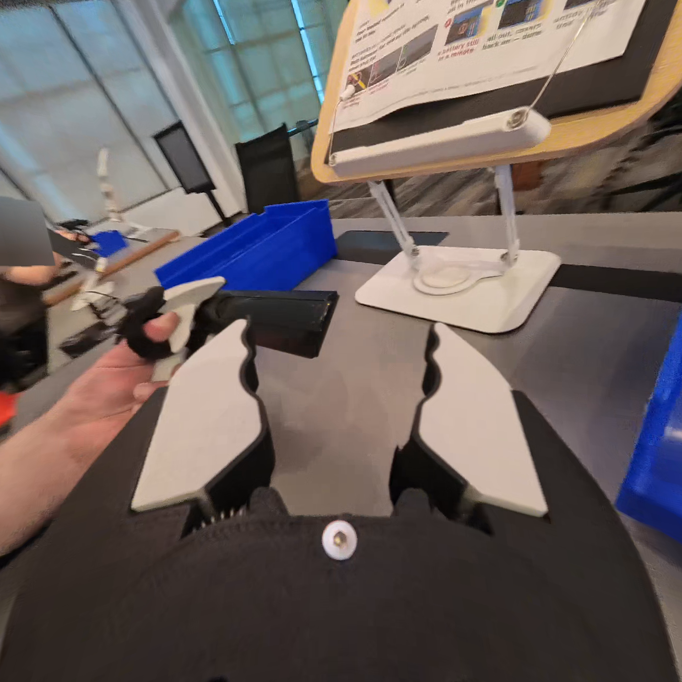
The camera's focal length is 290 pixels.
Check: the surface at (562, 222) nearer than 20 cm to camera? Return a boolean.
Answer:
false
Distance of the surface at (593, 427) from the lens?
Answer:
It's about 20.3 cm away.
Which would the camera see as farther away: the surface at (38, 291) or the surface at (624, 415)?
Answer:
The surface at (38, 291) is further.
Could you estimate how far the surface at (480, 149) is from the camera?
Answer:
Looks like 22.5 cm.
What is the direct line distance between the surface at (480, 149) and the surface at (593, 427)?
Answer:
The distance is about 22.5 cm.
Compare the depth of the surface at (491, 420) and the surface at (4, 43); which is closer to the camera?
Answer:
the surface at (491, 420)
Quick check: how far is the surface at (491, 420) from the surface at (624, 415)?
Answer:
I'd say 20.5 cm.
Judging from the image, how far is the surface at (562, 222) from the surface at (4, 43)?
Answer:
The distance is about 582.1 cm.
